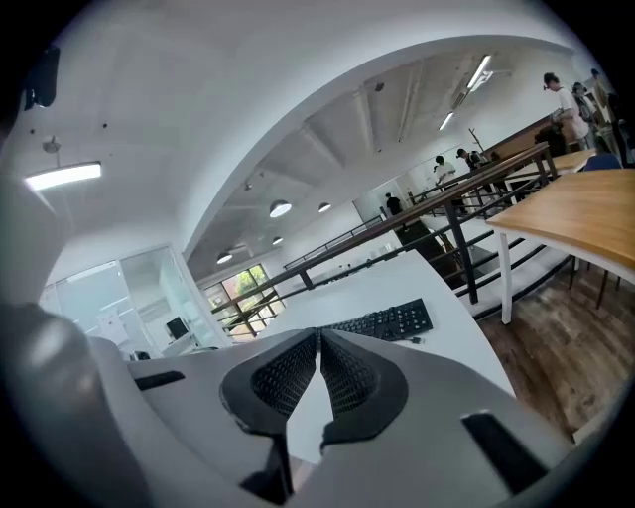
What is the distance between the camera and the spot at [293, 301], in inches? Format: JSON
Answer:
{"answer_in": 48.7}
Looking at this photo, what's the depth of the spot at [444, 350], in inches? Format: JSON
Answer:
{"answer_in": 10.4}
